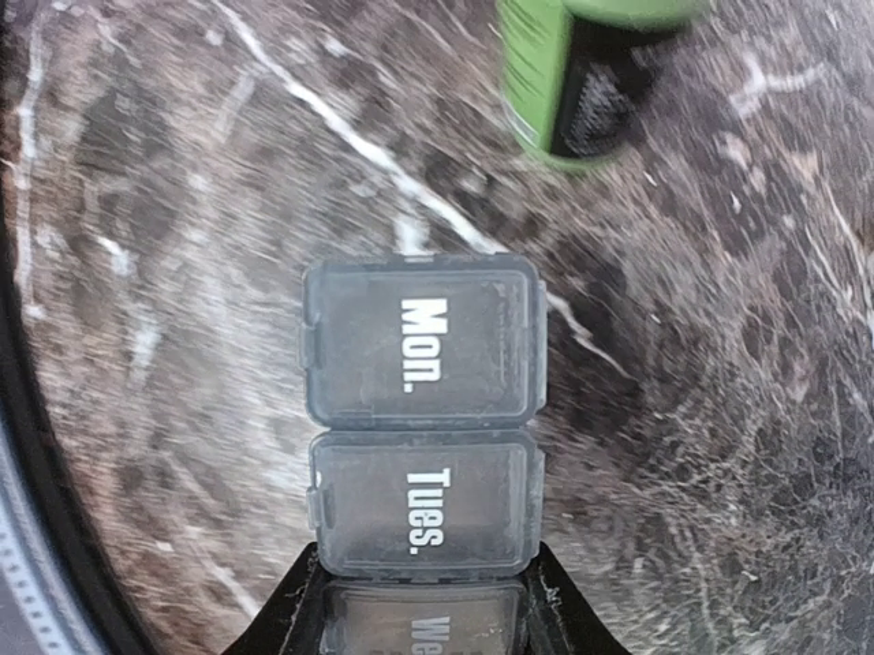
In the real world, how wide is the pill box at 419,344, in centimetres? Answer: 2.7 centimetres
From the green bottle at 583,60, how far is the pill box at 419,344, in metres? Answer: 0.074 metres
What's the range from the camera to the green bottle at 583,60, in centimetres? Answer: 8.9 centimetres
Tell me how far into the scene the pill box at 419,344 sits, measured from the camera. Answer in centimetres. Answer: 7.4 centimetres
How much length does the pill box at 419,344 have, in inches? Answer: 1.6 inches
